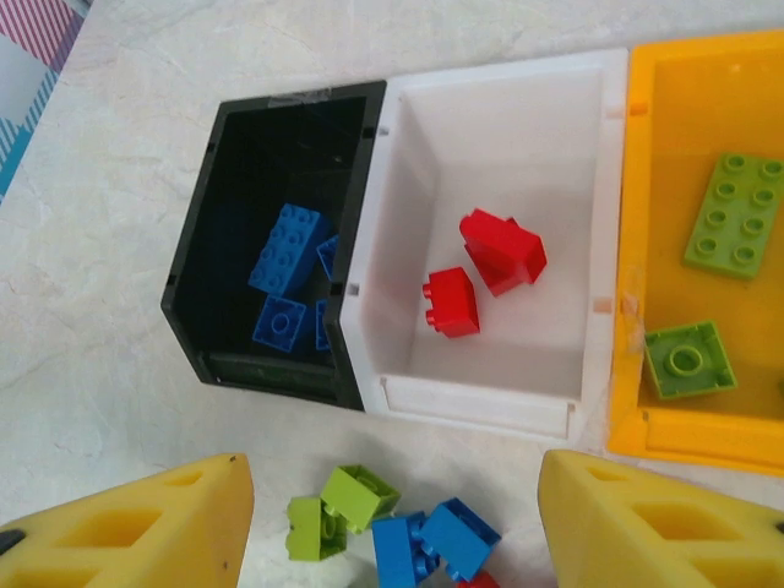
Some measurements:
sideways and up-down fingertip shift to the white bin located at (490, 134)	5.8 cm to the right and 3.3 cm up
sideways alignment to the black bin located at (277, 374)	6.6 cm to the left
the orange bin located at (686, 434) forward offset from the fingertips along the gripper's pointing direction	8.4 cm
axial distance tip to the white bin located at (490, 134)	22.7 cm
end effector lateral offset to the orange bin located at (686, 434)	12.2 cm to the right
forward gap from fingertips along the gripper's pointing direction to the black bin located at (277, 374)	16.5 cm
